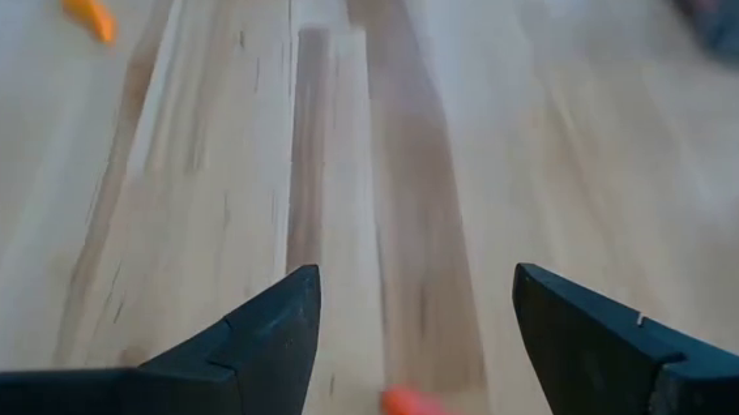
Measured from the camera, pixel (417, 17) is two hundred ninety millimetres away.
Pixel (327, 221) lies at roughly two hundred fourteen millimetres from the camera.
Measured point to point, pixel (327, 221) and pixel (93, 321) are one hundred thirteen millimetres apart.
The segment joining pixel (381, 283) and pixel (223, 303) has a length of seventy-two millimetres.
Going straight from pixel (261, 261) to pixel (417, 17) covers one hundred ninety-seven millimetres.
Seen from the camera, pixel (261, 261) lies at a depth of two hundred three millimetres.
